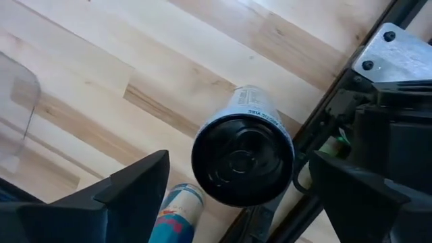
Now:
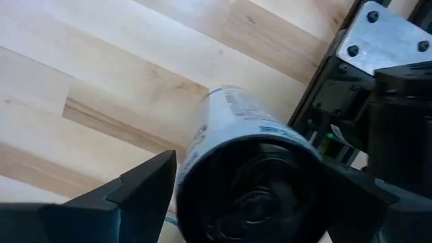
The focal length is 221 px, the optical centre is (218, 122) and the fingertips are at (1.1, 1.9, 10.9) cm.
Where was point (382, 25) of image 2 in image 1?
[398, 44]
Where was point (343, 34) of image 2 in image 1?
[361, 49]
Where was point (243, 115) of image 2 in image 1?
[242, 103]
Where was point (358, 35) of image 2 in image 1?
[374, 52]
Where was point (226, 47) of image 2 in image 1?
[256, 54]
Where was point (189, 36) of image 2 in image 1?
[226, 42]
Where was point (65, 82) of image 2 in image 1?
[128, 72]
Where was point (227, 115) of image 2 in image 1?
[233, 103]
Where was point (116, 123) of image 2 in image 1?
[161, 107]
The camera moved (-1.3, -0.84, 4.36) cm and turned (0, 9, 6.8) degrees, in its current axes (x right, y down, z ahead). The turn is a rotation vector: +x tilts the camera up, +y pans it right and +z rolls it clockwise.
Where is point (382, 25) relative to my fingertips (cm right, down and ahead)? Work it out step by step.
In image 1: (398, 44)
Lens distortion: small
With the camera's turn undone = (398, 44) rotated by (0, -9, -6.8) degrees = (338, 35)
Disparity in x = 338 - 382 = -44 px
Pixels from centre = 338 - 218 = 120 px
Depth = (focal length × move right - pixels from centre × move ahead) / disparity = (221 × (-1.3) - 120 × 4.36) / (-44) = (-287.3 - 523.2) / (-44) = -810.5 / (-44) = 18.4 cm
Right of the camera ≈ 13.8 cm
Down from the camera ≈ -8.3 cm
Offset = (right, down, depth) - fingertips = (13.8, -8.3, 18.4) - (1.1, 1.9, 10.9) = (12.7, -10.2, 7.5) cm
Would the fingertips close on that exact spot? no
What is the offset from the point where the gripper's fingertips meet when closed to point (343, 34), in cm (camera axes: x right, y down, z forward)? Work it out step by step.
In image 1: (361, 49)
Lens distortion: small
With the camera's turn undone = (361, 49) rotated by (0, -9, -6.8) degrees = (307, 42)
Disparity in x = 307 - 343 = -36 px
Pixels from centre = 307 - 218 = 89 px
Depth = (focal length × move right - pixels from centre × move ahead) / disparity = (221 × (-1.3) - 89 × 4.36) / (-36) = (-287.3 - 388.04) / (-36) = -675.34 / (-36) = 18.8 cm
Right of the camera ≈ 10.8 cm
Down from the camera ≈ -7.7 cm
Offset = (right, down, depth) - fingertips = (10.8, -7.7, 18.8) - (1.1, 1.9, 10.9) = (9.7, -9.6, 7.9) cm
Would the fingertips close on that exact spot? no
